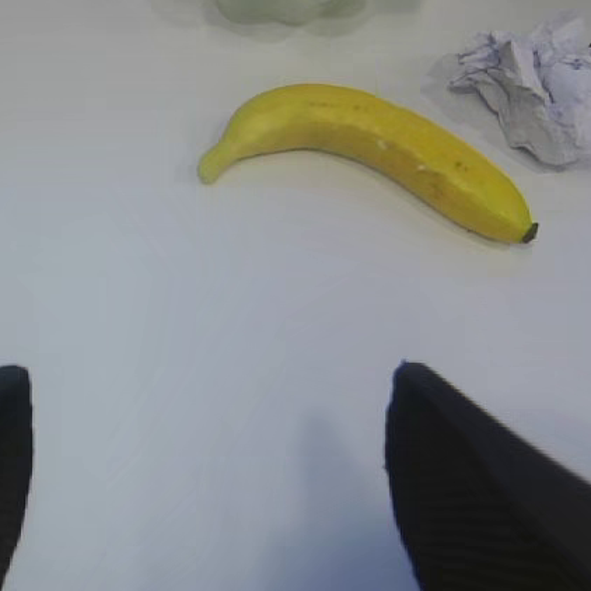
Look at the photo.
If the goal is to move the gripper toward the banana near x=341, y=121, is the correct sideways direction left or right?
=> right
Should a helper move the paper near x=539, y=79 left or right, as seen here, to put it in line with the gripper?
=> left
